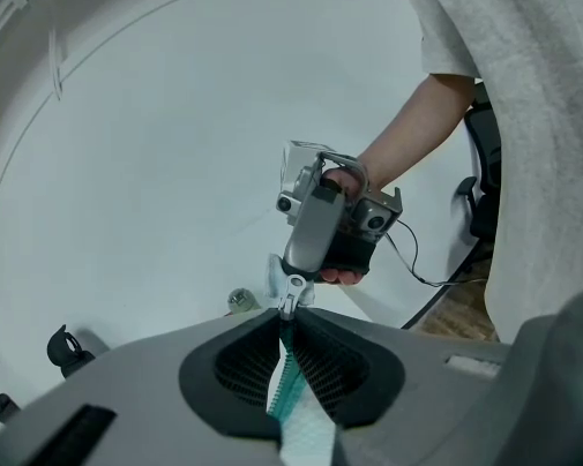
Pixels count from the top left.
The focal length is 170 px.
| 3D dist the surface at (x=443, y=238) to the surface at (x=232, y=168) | 119.2 cm |
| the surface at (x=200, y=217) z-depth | 57.4 cm |
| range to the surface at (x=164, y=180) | 51.6 cm |
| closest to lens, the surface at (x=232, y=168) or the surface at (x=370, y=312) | the surface at (x=232, y=168) |
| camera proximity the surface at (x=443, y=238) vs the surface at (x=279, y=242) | the surface at (x=279, y=242) |
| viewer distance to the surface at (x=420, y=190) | 75.6 cm |
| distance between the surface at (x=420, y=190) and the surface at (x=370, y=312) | 67.1 cm |
